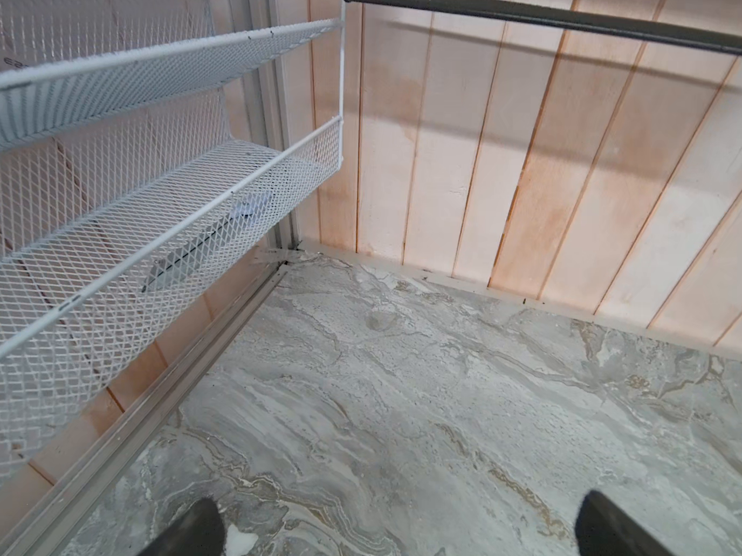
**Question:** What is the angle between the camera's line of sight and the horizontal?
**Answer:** 37 deg

